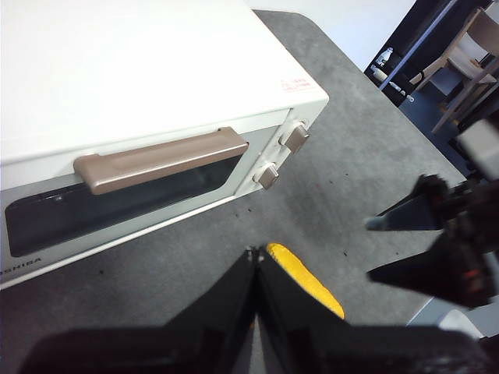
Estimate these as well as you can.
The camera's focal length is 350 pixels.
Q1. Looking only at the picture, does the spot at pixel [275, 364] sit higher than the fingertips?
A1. No

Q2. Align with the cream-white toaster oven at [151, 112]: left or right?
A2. Left

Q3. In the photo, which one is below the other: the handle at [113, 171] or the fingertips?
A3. The fingertips

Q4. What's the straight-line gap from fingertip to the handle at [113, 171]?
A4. About 15.2 centimeters

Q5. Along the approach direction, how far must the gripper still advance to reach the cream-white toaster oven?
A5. About 16.2 centimeters

